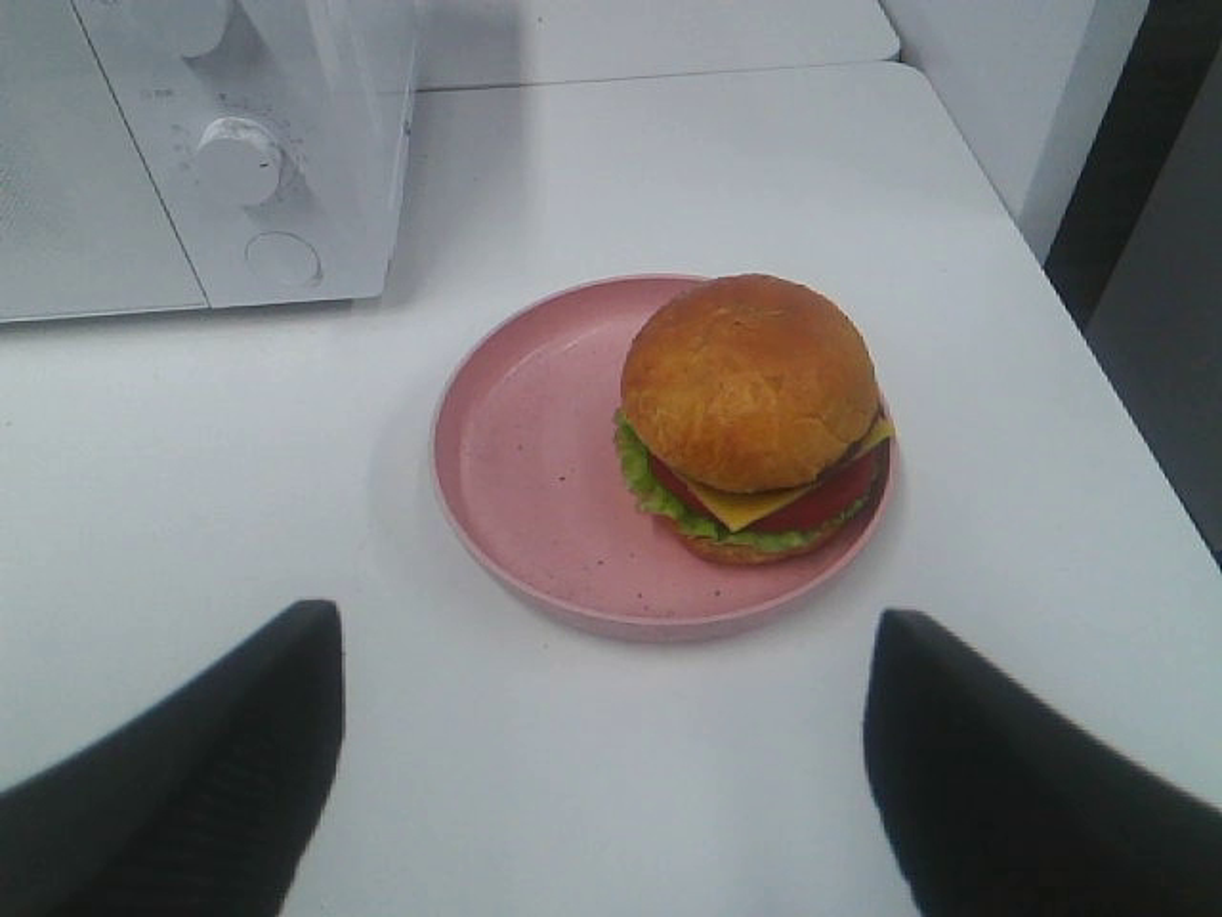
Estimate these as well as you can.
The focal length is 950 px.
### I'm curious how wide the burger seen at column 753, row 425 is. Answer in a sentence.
Width-wise, the burger seen at column 753, row 425 comes in at 107 millimeters.

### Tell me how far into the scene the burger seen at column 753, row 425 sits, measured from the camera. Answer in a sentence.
From the lens, the burger seen at column 753, row 425 is about 336 millimeters away.

